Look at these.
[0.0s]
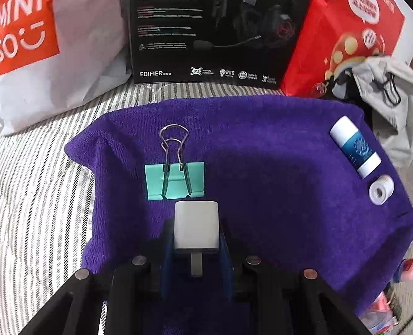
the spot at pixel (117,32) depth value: 0.151 m
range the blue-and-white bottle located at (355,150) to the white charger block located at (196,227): 0.205 m
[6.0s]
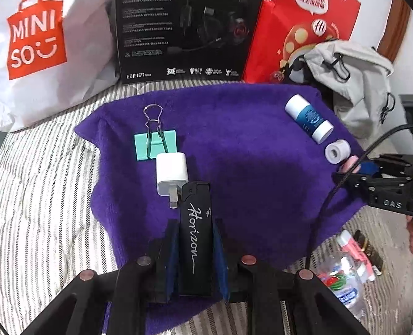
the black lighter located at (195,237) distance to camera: 0.108 m
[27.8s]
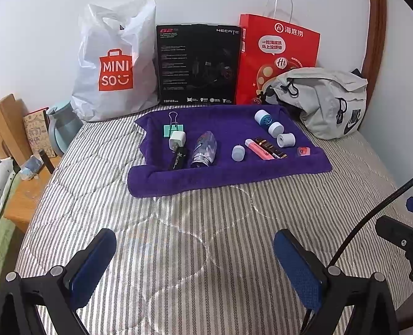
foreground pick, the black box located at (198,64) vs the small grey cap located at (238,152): The small grey cap
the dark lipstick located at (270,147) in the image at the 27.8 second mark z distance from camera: 0.373 m
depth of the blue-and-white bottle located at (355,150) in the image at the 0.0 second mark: 0.175 m
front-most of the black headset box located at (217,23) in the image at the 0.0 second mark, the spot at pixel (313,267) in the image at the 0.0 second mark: The spot at pixel (313,267) in the image at the 0.0 second mark
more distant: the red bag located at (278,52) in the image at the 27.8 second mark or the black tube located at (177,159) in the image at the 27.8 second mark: The red bag
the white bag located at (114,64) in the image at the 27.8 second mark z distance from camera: 0.349 m
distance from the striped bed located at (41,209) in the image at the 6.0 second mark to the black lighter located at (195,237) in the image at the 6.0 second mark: 0.169 m
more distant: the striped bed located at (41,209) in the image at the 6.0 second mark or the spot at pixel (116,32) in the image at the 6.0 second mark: The spot at pixel (116,32) in the image at the 6.0 second mark
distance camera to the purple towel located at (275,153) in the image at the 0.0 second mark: 0.177 m
